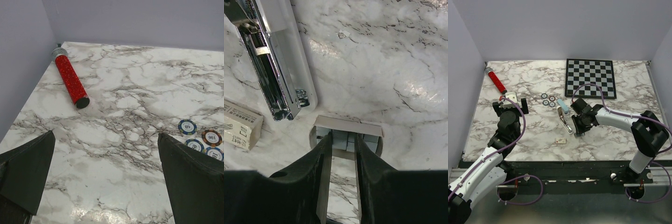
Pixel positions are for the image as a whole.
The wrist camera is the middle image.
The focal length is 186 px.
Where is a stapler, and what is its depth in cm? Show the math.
Pixel: (279, 61)
Opposite edges: (250, 61), (300, 36)
Size in pixels = sqrt((300 - 250)^2 + (61 - 36)^2) = 56 px
Actual size: about 3.5 cm
Depth = focal length * actual size / size in pixels = 186 * 3.5 / 56 = 11.6 cm
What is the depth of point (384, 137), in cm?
15.7
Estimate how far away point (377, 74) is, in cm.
12.9
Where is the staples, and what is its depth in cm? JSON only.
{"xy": [342, 140], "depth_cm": 15.3}
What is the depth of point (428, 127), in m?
0.146
